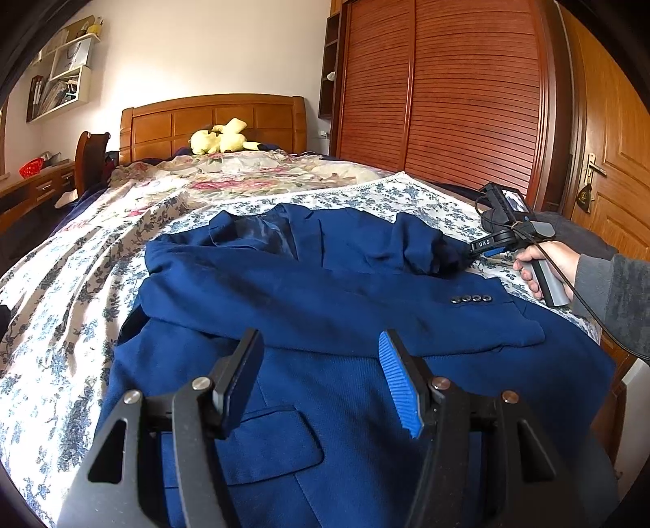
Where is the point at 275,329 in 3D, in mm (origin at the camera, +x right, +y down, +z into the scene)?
(-39, 49, 198)

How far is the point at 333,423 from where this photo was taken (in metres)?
0.135

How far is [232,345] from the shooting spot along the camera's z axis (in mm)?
194

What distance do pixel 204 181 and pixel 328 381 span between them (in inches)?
41.64

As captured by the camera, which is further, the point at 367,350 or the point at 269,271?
the point at 269,271

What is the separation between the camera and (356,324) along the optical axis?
0.215m

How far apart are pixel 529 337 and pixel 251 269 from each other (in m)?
0.322

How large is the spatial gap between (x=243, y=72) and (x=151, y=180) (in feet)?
3.870

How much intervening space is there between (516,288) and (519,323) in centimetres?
15.6

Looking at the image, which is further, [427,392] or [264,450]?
[264,450]

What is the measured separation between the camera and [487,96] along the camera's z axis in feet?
2.038

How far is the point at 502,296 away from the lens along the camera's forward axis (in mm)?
257

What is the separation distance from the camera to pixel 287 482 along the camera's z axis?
0.098 m

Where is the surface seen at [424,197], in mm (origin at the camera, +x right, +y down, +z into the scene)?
(312, -224, 705)

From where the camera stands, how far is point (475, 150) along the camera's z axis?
762mm

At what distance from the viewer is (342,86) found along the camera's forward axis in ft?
4.547

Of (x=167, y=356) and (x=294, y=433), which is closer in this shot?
(x=294, y=433)
